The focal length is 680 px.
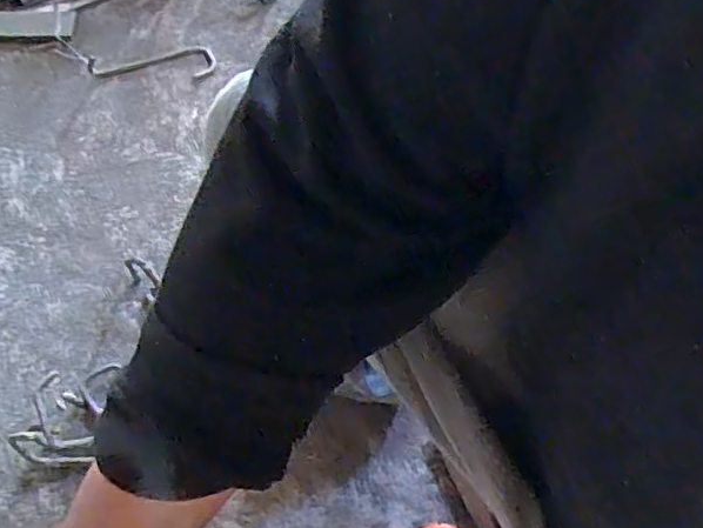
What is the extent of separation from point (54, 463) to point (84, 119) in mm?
526

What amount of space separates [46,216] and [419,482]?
2.096ft

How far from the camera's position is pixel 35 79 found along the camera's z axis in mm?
1065

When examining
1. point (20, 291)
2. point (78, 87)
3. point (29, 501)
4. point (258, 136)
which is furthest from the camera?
point (78, 87)

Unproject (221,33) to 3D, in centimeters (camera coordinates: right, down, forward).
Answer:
(-21.5, -38.0, 112.5)

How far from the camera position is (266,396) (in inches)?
13.81

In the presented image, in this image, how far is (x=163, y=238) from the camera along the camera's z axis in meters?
0.951

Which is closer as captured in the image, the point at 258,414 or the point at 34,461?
the point at 258,414

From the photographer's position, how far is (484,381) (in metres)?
0.416

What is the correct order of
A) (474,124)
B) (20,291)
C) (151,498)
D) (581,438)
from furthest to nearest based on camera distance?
(20,291), (581,438), (151,498), (474,124)

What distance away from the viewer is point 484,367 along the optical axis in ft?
1.359

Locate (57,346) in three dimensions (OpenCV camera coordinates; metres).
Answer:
(-0.392, 0.109, 0.879)

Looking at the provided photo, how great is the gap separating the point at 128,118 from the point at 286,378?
809 millimetres

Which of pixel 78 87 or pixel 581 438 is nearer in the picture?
pixel 581 438

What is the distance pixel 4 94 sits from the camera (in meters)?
1.056

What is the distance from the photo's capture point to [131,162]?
1.010 meters

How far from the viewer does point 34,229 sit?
0.954m

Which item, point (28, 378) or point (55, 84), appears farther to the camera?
point (55, 84)

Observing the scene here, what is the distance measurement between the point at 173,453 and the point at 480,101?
0.228 meters

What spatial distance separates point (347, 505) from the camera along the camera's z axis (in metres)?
0.820

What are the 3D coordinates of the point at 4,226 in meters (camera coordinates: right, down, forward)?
(-0.503, -0.055, 0.956)

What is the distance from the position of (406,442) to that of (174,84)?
0.656 meters

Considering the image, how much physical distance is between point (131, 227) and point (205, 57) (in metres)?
0.319
